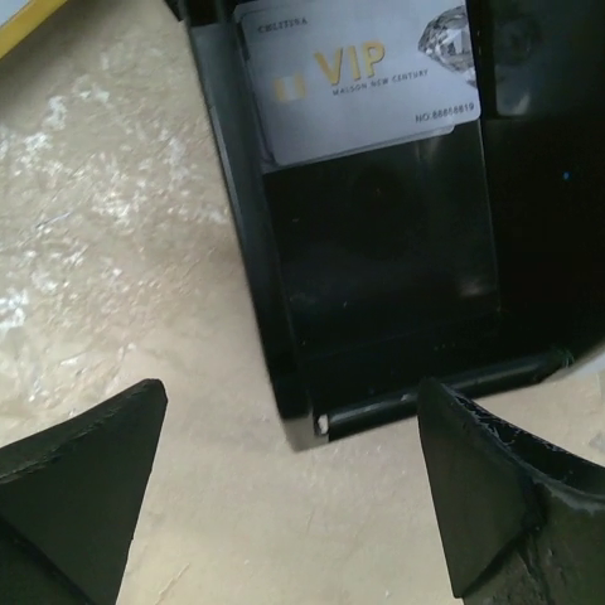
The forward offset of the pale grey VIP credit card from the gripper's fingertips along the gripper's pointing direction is 11 cm.
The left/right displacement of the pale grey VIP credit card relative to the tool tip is 2 cm right.
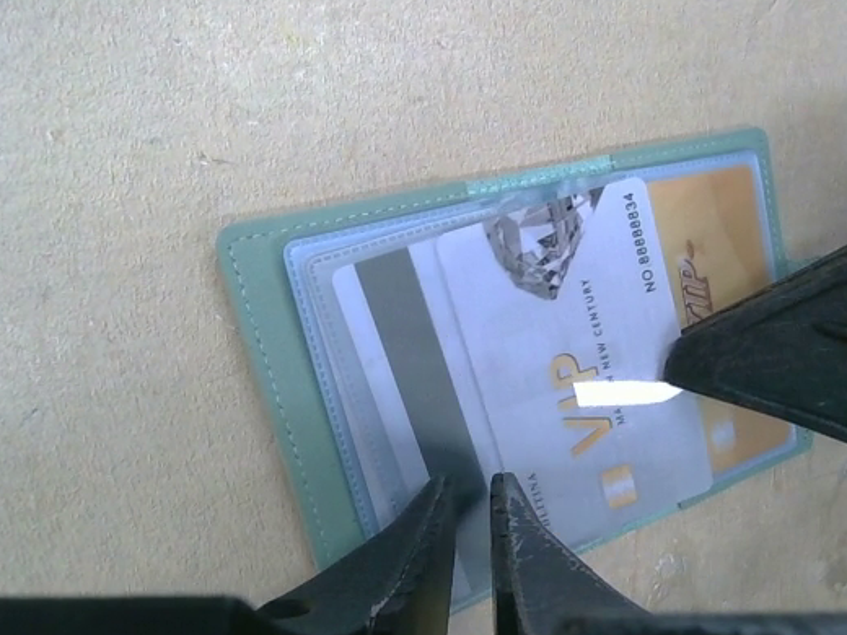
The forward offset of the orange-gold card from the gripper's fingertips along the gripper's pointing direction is 8 cm.
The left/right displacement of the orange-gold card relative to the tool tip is 7 cm right.
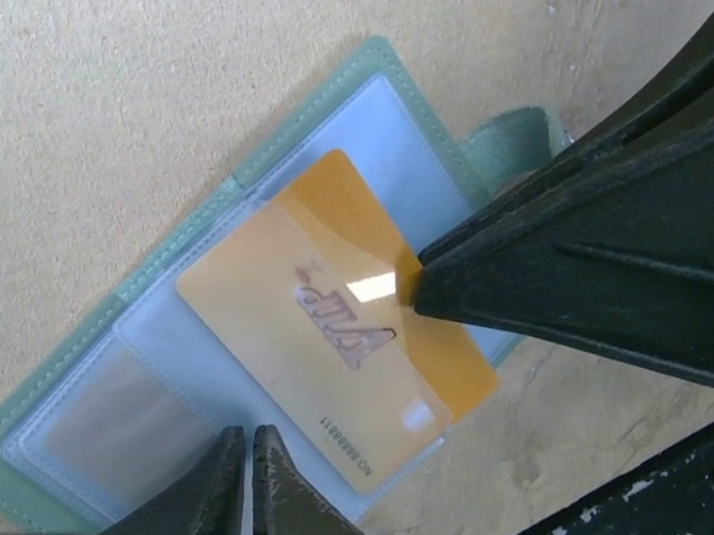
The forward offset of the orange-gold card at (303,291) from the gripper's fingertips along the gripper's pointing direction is 3 cm.
